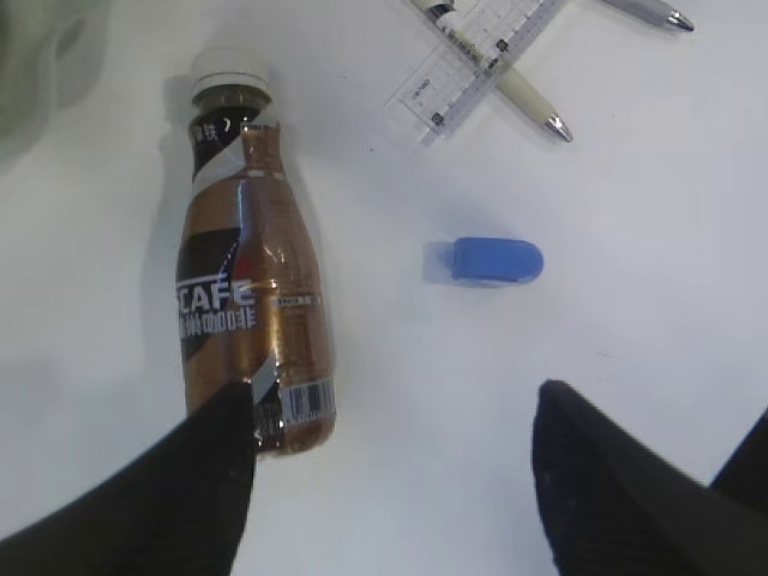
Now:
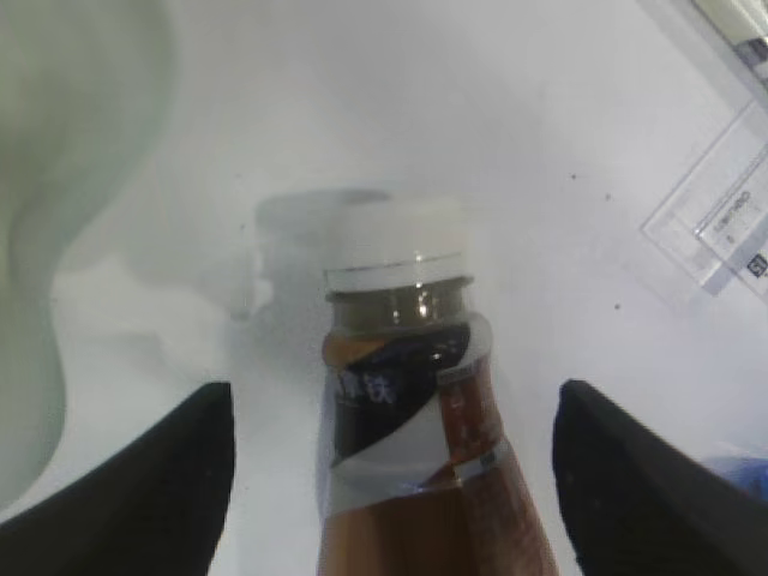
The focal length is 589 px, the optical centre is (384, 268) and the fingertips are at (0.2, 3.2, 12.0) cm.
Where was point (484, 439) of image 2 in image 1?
[267, 164]
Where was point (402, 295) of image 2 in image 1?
[227, 89]
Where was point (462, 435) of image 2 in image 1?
[253, 157]
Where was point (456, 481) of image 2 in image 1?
[248, 175]
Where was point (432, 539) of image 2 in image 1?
[233, 197]
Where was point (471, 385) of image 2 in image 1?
[261, 138]
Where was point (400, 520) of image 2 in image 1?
[218, 190]
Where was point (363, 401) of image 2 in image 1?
[204, 142]
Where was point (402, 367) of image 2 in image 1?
[222, 121]
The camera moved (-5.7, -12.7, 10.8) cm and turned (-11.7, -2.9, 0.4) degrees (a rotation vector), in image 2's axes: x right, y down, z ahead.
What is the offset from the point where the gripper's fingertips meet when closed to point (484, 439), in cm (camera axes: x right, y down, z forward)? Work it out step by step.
Same point in image 1: (267, 164)
Lens distortion: small
With the camera's turn undone = (267, 164) rotated by (11.7, 2.9, -0.4) degrees = (291, 36)
Disparity in y = 36 - 439 = -403 px
Pixels from centre = 36 - 268 = -232 px
Depth = (focal length * move down - pixels from centre * move ahead) / disparity = (589 * (-12.7) - (-232) * 10.8) / (-403) = (-7480.3 - (-2505.6)) / (-403) = -4974.7 / (-403) = 12.3 cm
Right of the camera = (x - centre x) * depth / focal length = (484 - 384) * 12.3 / 589 = 2.1 cm
Down from the camera = (y - centre y) * depth / focal length = (439 - 268) * 12.3 / 589 = 3.6 cm
From the fingertips = (right, down, depth) - fingertips = (2.1, 3.6, 12.3) - (0.2, 3.2, 12.0) = (1.9, 0.4, 0.3) cm
Would the fingertips close on that exact spot? yes
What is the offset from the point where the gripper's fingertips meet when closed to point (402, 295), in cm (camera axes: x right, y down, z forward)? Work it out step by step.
Same point in image 1: (227, 89)
Lens distortion: small
With the camera's turn undone = (227, 89) rotated by (11.7, 2.9, -0.4) degrees = (244, -49)
Disparity in y = -49 - 295 = -344 px
Pixels from centre = -49 - 268 = -317 px
Depth = (focal length * move down - pixels from centre * move ahead) / disparity = (589 * (-12.7) - (-317) * 10.8) / (-344) = (-7480.3 - (-3423.6)) / (-344) = -4056.7 / (-344) = 11.8 cm
Right of the camera = (x - centre x) * depth / focal length = (402 - 384) * 11.8 / 589 = 0.4 cm
Down from the camera = (y - centre y) * depth / focal length = (295 - 268) * 11.8 / 589 = 0.5 cm
From the fingertips = (right, down, depth) - fingertips = (0.4, 0.5, 11.8) - (0.2, 3.2, 12.0) = (0.2, -2.7, -0.2) cm
Would the fingertips close on that exact spot? no
